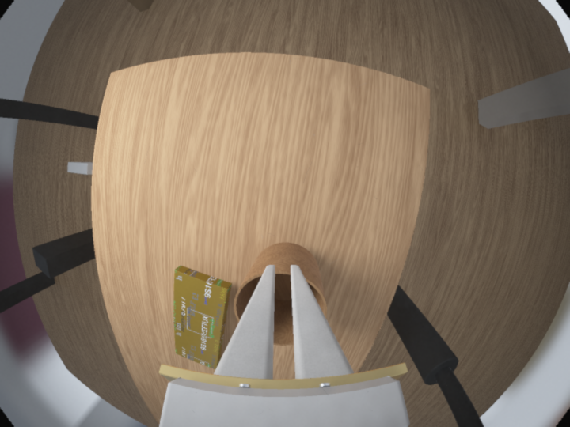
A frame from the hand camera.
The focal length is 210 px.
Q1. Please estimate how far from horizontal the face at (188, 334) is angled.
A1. 0°

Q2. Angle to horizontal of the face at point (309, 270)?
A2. 90°

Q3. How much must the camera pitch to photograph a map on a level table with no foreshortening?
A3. 10°

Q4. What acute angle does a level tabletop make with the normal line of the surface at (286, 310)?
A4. 1°

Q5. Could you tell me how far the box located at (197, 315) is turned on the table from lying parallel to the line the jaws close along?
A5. 77°

